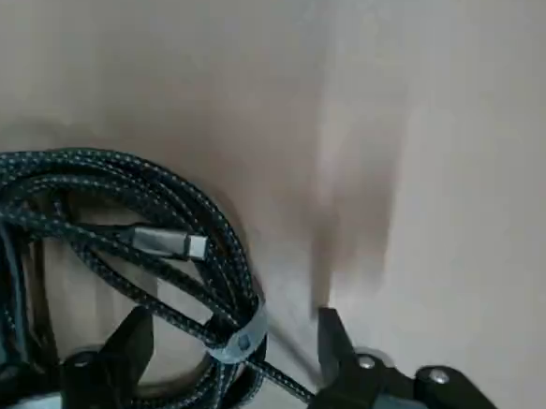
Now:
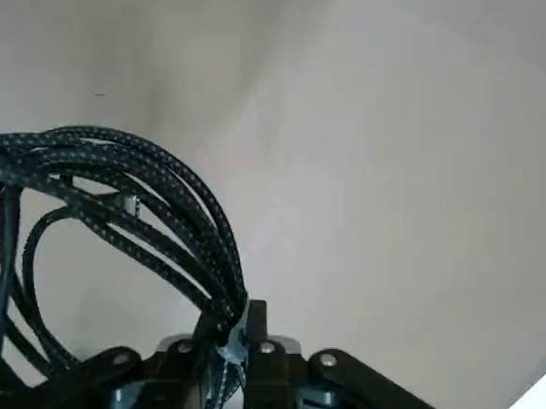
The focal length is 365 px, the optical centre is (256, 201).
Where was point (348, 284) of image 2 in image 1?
out of view
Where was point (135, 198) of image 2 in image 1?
moved
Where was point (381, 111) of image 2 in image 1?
[472, 317]
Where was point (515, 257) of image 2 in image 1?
out of view
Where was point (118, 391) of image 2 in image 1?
on the gripper
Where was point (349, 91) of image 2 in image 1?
[390, 294]
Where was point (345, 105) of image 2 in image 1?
[387, 322]
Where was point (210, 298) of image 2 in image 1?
on the gripper
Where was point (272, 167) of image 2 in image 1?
out of view
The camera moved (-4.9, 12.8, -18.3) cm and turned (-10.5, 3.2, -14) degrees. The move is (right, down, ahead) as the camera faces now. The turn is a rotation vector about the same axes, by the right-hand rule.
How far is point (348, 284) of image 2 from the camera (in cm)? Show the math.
Match in image 1: out of view, so can't triangulate
Estimated depth ≈ 43.2 cm
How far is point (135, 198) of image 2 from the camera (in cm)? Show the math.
Match in image 1: it moved, so can't triangulate
Estimated depth ≈ 15.0 cm
